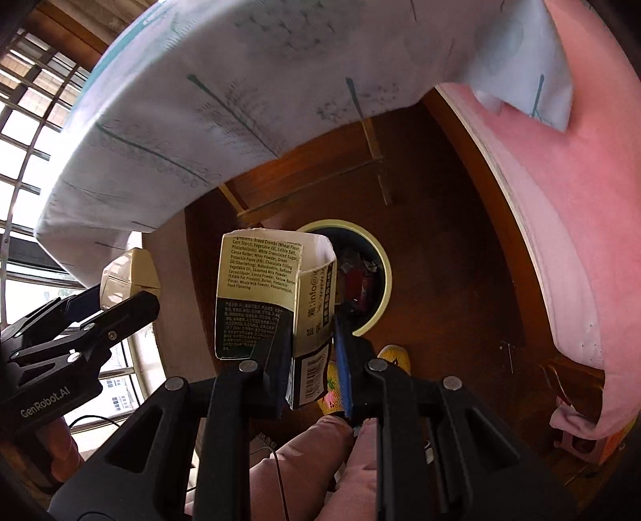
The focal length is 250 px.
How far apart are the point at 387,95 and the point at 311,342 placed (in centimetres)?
22.5

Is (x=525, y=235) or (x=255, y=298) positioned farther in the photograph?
(x=525, y=235)

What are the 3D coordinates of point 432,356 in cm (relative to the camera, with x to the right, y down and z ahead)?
(34.4, 30.7, 60.9)

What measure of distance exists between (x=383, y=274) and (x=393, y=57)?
38.8cm

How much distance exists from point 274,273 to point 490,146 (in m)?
0.465

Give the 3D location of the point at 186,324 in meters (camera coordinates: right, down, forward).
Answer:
(-0.400, 0.232, 0.681)

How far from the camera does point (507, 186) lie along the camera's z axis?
1.150ft

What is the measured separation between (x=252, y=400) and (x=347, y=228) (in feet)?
1.430

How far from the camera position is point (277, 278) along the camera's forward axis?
0.131 m

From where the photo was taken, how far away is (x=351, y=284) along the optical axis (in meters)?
0.641

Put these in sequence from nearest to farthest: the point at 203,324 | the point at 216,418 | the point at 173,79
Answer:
the point at 216,418 → the point at 173,79 → the point at 203,324

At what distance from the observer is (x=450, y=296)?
2.043 feet

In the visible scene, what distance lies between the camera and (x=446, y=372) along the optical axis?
586 mm

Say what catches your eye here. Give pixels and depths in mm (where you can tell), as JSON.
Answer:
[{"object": "round bin", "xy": [376, 256]}, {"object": "printed snack box", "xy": [277, 296], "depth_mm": 131}]

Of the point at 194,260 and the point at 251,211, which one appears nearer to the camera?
the point at 251,211

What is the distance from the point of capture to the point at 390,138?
748mm

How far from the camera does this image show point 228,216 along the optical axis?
2.943ft

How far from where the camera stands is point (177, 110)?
15.1 centimetres
